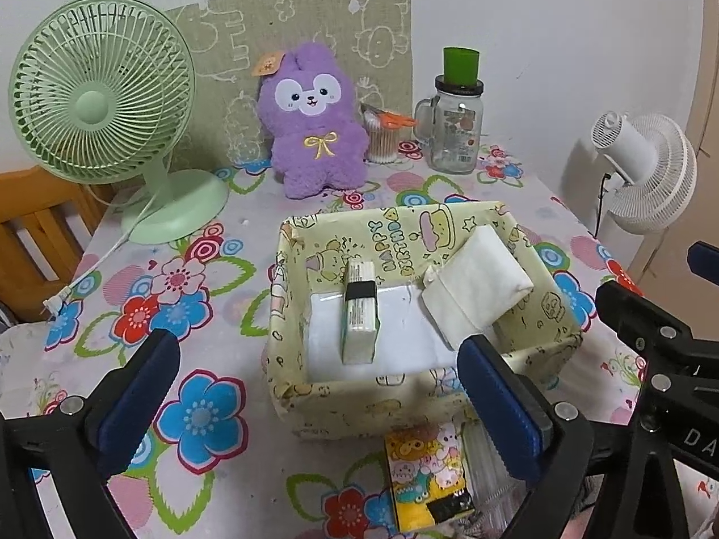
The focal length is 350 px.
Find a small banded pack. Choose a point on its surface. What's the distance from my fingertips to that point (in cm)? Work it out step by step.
Where the fingertips would meet: pixel (315, 325), depth ≈ 13.1 cm
Small banded pack: pixel (359, 312), depth ≈ 24.9 cm
Ahead = object depth − fingertip depth = 24.9 − 13.1 = 11.8 cm
Right of the fingertips ≈ 3.2 cm
Down from the fingertips ≈ 2.2 cm
Distance = √(ahead² + right² + down²) = √(11.8² + 3.2² + 2.2²) = 12.4 cm
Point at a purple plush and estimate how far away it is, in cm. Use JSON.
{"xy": [315, 122], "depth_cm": 43.9}
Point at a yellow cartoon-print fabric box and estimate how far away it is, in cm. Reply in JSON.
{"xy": [358, 397], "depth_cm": 16.4}
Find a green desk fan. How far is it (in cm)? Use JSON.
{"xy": [102, 122], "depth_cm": 28.4}
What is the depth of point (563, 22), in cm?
46.6
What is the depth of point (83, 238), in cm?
60.4
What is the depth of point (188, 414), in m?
0.250
